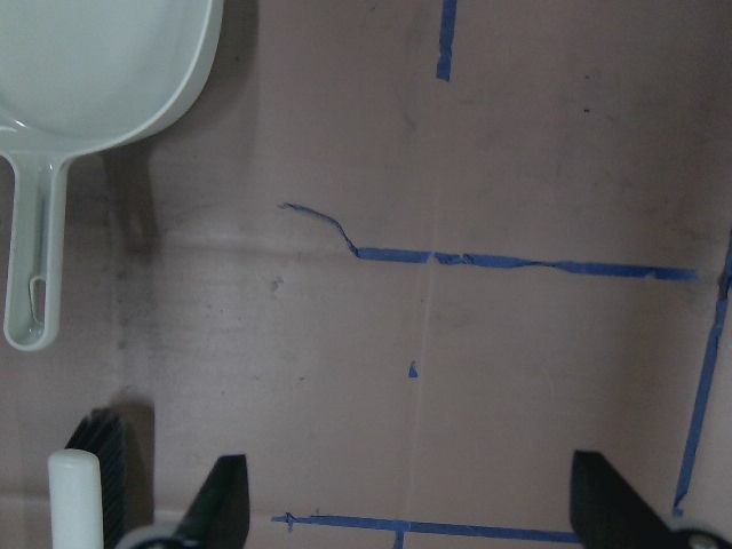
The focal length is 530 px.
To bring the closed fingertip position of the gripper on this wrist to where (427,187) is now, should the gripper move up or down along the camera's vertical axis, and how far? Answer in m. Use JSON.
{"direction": "up", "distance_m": 0.125}

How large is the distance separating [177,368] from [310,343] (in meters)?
0.113

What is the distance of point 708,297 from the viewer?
1.382ft

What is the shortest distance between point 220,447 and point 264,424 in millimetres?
45

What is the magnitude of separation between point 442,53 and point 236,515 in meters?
0.350

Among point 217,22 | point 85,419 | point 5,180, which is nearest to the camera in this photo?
point 217,22

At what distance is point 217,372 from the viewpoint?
44.2 centimetres

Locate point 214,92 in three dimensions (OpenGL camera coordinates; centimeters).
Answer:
(-11.6, 13.7, -39.9)

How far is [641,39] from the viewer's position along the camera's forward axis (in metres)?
0.382

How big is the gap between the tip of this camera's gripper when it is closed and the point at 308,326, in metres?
0.280

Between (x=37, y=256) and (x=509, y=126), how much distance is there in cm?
33.9

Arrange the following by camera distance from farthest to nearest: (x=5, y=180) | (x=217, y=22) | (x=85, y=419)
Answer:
(x=85, y=419) > (x=5, y=180) > (x=217, y=22)

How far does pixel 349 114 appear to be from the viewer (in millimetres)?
401

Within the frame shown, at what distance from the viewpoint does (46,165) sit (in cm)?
34.7

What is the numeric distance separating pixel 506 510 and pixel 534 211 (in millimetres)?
259

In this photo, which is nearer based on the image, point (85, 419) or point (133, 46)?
point (133, 46)

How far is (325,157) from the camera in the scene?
40.7 cm

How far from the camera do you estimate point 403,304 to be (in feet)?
1.402

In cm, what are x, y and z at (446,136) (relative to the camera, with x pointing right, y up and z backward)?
(5.9, 10.4, -40.0)

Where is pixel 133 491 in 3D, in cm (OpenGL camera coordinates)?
(-20.6, -19.0, -46.5)

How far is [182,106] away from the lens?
14.88 inches

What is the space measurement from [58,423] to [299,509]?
0.719ft

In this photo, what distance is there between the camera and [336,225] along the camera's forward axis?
0.417 metres

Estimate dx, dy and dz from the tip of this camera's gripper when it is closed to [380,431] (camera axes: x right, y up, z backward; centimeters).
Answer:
(-0.2, -7.5, -28.9)

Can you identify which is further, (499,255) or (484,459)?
(484,459)

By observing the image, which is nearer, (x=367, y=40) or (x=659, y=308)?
(x=367, y=40)

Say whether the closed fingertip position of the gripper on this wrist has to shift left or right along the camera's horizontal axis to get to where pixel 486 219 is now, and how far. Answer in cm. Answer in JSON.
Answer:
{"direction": "right", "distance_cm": 8.0}
